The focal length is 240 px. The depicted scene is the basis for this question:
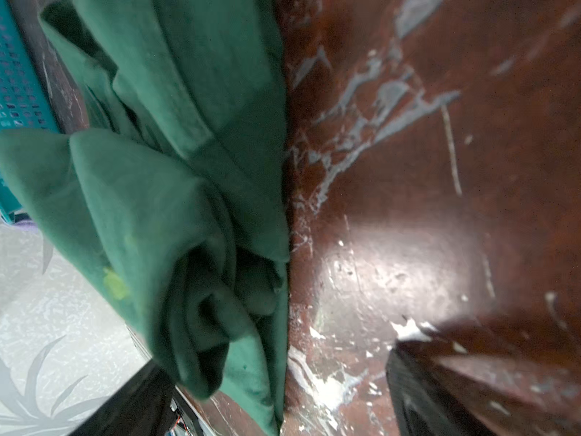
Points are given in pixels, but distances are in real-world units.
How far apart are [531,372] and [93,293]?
83.9cm

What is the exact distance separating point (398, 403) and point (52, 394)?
88.8 cm

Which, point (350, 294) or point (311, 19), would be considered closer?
point (311, 19)

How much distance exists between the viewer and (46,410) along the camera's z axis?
581 mm

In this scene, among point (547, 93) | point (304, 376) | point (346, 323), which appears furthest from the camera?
point (304, 376)

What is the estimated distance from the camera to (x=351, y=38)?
0.07 m

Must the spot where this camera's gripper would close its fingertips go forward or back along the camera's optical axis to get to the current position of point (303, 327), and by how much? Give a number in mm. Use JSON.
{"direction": "forward", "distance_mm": 39}

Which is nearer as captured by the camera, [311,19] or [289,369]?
[311,19]

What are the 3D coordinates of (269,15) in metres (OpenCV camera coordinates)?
(-0.007, -0.062, 0.080)

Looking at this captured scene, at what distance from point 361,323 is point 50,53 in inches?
16.96

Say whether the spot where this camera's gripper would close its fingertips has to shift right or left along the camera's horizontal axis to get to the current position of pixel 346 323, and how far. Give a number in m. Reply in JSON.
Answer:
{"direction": "right", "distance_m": 0.031}

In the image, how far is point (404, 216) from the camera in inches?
3.11

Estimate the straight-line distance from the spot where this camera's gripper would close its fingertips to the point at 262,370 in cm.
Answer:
5.5

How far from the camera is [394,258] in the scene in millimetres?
86

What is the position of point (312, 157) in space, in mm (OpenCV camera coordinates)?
(8, -21, 94)

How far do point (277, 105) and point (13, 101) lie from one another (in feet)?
1.60

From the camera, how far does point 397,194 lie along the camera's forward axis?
7.8 centimetres

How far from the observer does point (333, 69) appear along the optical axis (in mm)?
78

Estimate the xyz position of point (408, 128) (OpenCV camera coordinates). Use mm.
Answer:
(33, -23, 70)

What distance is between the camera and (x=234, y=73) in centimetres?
8.0

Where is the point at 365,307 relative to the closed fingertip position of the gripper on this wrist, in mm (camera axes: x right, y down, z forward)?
(36, -17, 7)

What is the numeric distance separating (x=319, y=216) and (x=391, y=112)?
44mm

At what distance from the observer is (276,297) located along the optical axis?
12.6 centimetres

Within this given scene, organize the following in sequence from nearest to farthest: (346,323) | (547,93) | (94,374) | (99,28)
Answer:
(547,93) → (99,28) → (346,323) → (94,374)

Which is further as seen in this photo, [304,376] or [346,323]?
[304,376]

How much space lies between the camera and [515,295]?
2.65 inches

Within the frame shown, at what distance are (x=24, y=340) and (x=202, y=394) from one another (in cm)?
77.9
